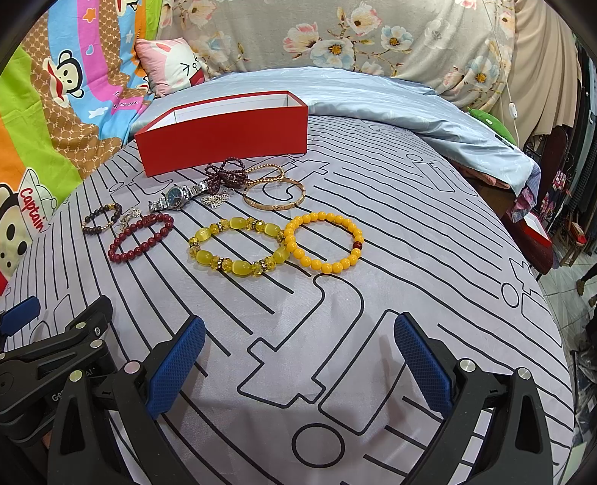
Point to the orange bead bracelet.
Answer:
[325, 243]

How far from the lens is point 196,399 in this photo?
0.318 feet

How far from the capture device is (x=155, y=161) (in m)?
0.261

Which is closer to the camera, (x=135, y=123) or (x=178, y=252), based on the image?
(x=178, y=252)

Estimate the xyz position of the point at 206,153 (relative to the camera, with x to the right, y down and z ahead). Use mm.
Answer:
(-119, -117, 273)

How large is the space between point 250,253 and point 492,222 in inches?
10.54

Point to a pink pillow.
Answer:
(172, 66)

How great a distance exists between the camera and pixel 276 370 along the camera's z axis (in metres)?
0.113

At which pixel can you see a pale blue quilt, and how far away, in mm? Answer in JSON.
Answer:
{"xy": [374, 98], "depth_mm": 554}

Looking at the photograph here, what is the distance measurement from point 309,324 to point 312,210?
0.110m

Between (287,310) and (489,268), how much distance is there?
0.182 m

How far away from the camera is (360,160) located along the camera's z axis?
0.289 metres

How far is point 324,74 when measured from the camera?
898mm

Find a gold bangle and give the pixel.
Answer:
(275,193)

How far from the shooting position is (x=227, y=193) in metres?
0.235

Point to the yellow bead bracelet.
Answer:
(238, 247)

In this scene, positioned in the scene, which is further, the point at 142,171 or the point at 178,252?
the point at 142,171

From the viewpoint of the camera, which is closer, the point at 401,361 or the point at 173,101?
the point at 401,361

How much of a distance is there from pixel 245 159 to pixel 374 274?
0.720ft

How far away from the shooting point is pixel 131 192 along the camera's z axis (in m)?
0.246

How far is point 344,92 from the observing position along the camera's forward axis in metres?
0.583

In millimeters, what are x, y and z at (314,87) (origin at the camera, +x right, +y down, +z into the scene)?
(49, -482, 613)

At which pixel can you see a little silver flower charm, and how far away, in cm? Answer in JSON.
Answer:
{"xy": [217, 199], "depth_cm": 22.5}
